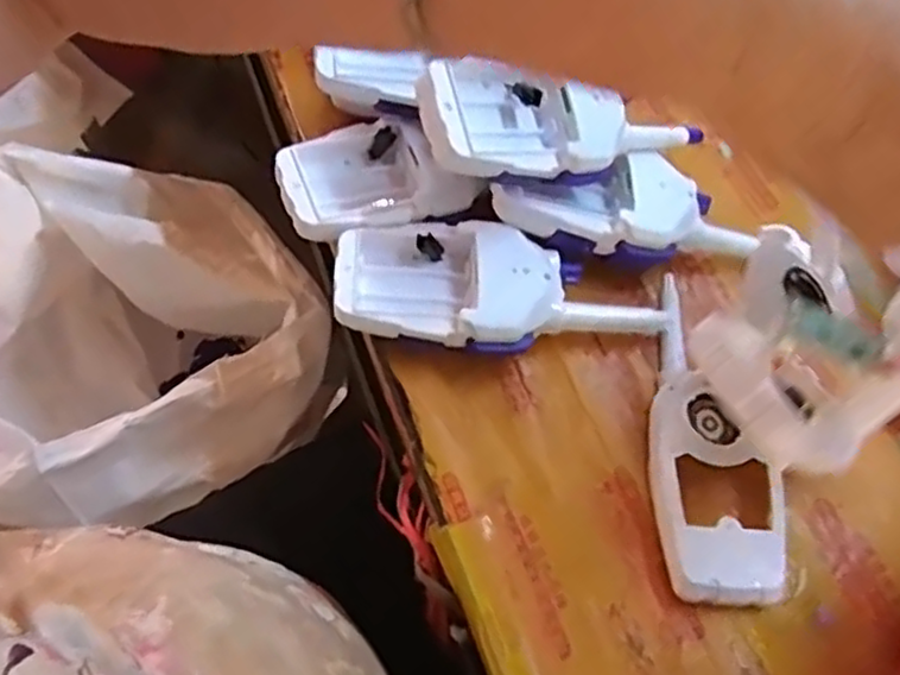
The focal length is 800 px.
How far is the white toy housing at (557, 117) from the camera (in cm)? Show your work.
Opposite edges: (416, 83), (701, 141)
True size ~ 14.3 cm
Apparent size = sqrt((701 - 416)**2 + (141 - 83)**2) = 291 px
Depth = focal length * true size / apparent size = 800 * 14.3 / 291 = 39.3 cm
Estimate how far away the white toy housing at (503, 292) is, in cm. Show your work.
Opposite edges: (333, 309), (674, 311)
True size ~ 17.0 cm
Apparent size = sqrt((674 - 333)**2 + (311 - 309)**2) = 341 px
Depth = focal length * true size / apparent size = 800 * 17.0 / 341 = 39.9 cm
